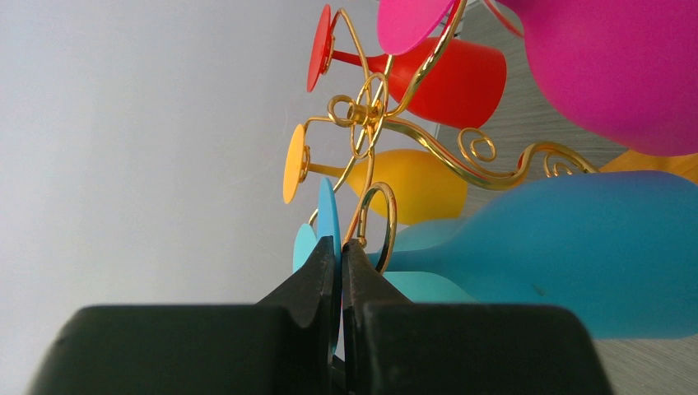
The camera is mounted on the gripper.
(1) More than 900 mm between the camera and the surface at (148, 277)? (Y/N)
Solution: N
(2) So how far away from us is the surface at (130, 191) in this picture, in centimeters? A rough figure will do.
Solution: It's roughly 64 cm from the lens.
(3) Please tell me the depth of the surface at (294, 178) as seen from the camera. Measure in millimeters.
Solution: Its depth is about 319 mm.
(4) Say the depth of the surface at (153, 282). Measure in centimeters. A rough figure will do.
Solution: It's about 67 cm away.
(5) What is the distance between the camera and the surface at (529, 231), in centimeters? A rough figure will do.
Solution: Approximately 15 cm.
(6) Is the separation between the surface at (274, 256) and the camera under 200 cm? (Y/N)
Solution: Y
